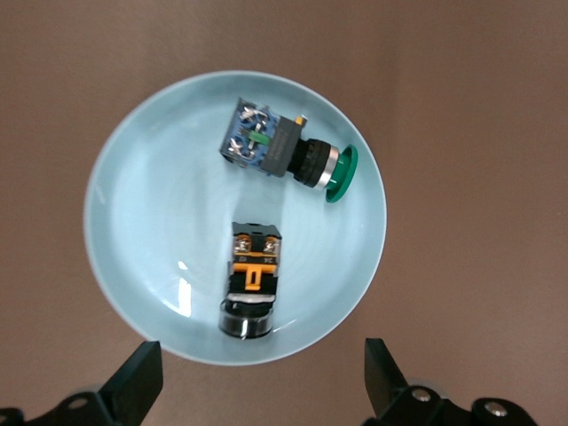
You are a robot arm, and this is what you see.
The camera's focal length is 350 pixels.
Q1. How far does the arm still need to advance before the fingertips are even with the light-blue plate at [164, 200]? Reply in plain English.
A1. In the gripper's forward direction, the gap from the tips to the light-blue plate measures 6.0 centimetres.

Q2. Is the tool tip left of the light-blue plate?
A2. No

